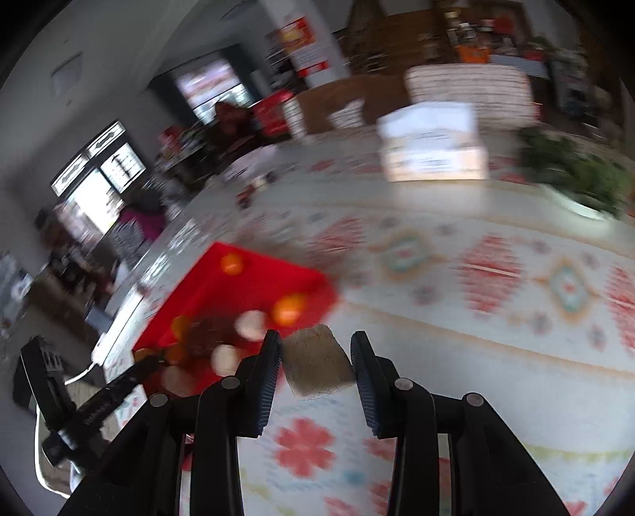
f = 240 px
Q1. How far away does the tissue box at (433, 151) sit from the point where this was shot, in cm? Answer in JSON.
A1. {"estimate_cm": 25.6}

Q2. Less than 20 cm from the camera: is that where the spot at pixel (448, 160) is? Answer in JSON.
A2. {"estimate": false}

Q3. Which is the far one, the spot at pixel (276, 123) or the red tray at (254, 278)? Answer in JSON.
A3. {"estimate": "spot at pixel (276, 123)"}

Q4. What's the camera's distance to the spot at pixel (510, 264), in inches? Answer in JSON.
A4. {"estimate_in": 6.9}

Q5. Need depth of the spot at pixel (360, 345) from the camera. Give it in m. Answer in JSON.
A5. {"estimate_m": 0.103}

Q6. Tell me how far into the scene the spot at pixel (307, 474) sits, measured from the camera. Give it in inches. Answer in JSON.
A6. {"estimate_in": 5.5}

